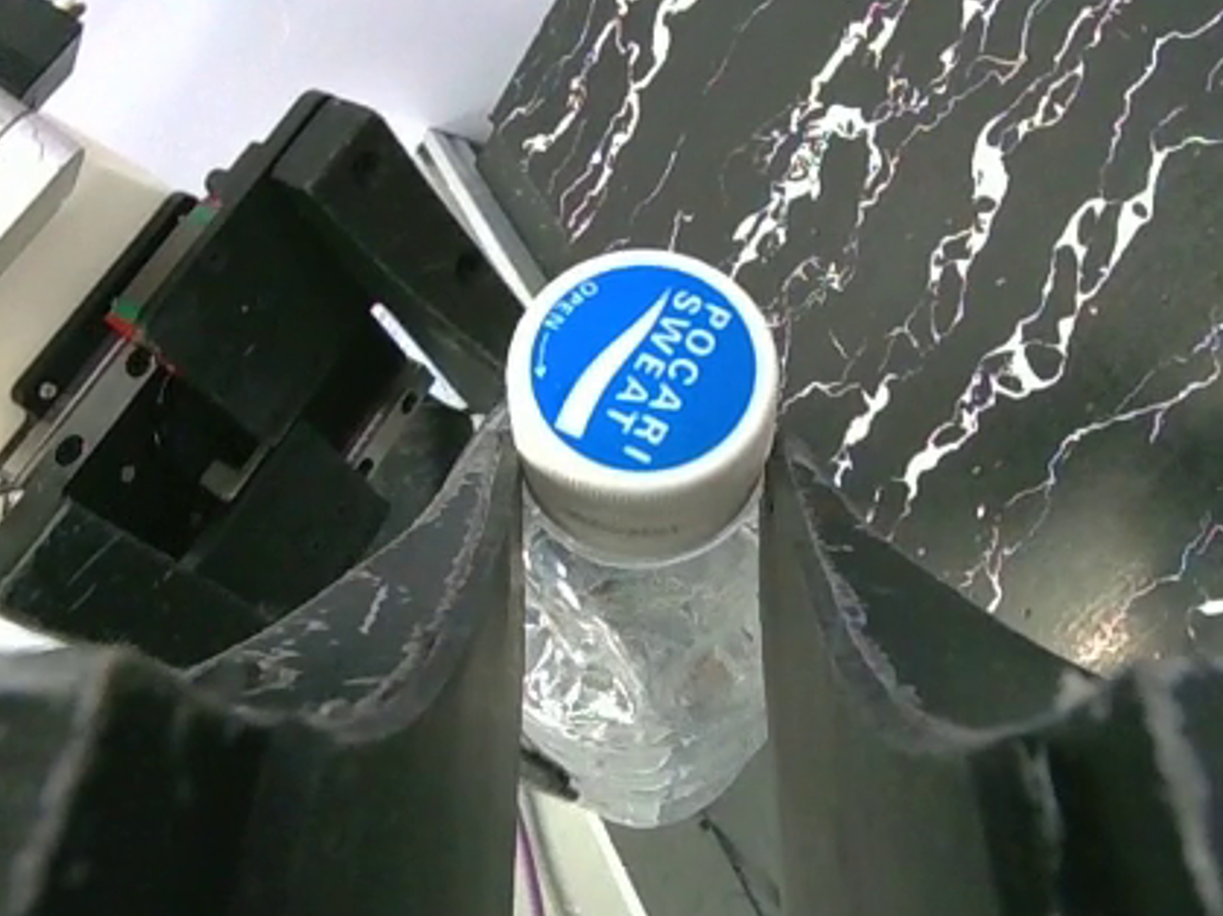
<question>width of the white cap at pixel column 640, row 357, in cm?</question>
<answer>3.0 cm</answer>
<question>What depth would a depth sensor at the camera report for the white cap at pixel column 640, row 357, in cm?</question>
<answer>13.2 cm</answer>
